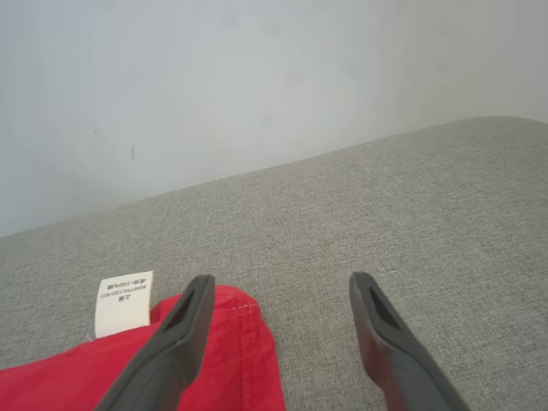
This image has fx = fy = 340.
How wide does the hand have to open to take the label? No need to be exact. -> About 25 mm
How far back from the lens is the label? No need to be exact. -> About 149 mm
